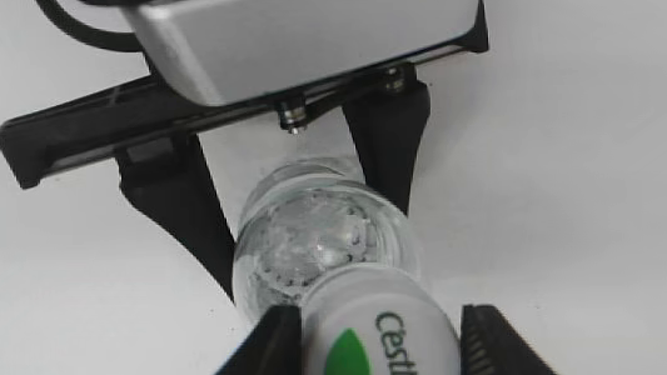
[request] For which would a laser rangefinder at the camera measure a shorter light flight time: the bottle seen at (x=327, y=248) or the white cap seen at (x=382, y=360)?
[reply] The white cap
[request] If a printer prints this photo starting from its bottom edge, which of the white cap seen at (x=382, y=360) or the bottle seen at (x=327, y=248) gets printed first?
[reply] The white cap
